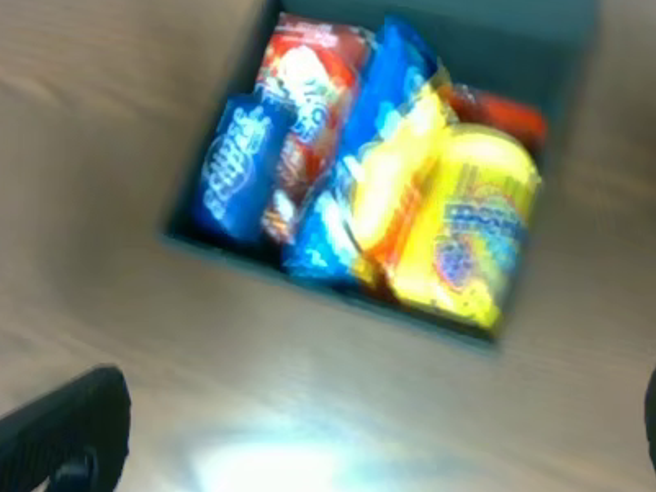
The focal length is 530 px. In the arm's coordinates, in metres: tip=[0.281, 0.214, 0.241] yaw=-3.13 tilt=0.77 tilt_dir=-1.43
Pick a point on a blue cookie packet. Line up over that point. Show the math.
Blue cookie packet: at (241, 162)
Where the gripper would land: (431, 398)
Offset right in the picture ≈ -0.102 m
Offset up in the picture ≈ 0.128 m
Picture right, in the arm's axes = (cos(yaw), sin(yaw)) = (cos(-3.13), sin(-3.13)) = (-1.000, -0.012)
Picture up, in the arm's axes = (-sin(yaw), cos(yaw)) = (0.012, -1.000)
Move = offset right * picture right + offset up * picture up = -0.102 * (-1.000, -0.012) + 0.128 * (0.012, -1.000) = (0.104, -0.127) m
Target = tip + move = (0.281, 0.214) + (0.104, -0.127) = (0.385, 0.087) m
Length of the move = sqrt(0.104^2 + (-0.127)^2) = 0.164 m
Lined up to begin with (within 0.02 m)? 0.164 >= 0.02, so no
